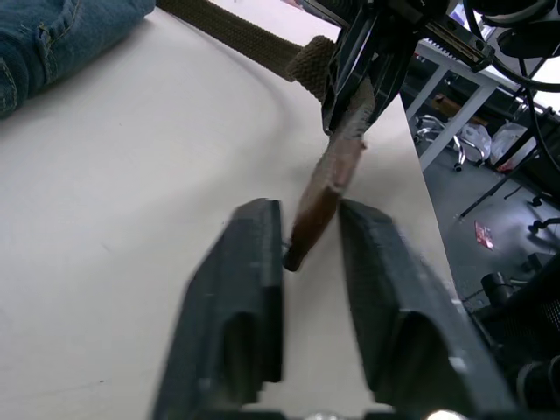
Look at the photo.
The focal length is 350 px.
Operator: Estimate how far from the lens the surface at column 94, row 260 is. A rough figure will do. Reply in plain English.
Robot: The surface at column 94, row 260 sits about 144 millimetres away.
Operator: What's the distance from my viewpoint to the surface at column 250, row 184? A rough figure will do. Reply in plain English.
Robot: 219 millimetres or so.
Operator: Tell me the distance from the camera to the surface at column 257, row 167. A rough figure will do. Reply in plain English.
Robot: Maybe 236 millimetres.
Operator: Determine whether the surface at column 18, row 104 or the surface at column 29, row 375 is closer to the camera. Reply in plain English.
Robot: Closer: the surface at column 29, row 375
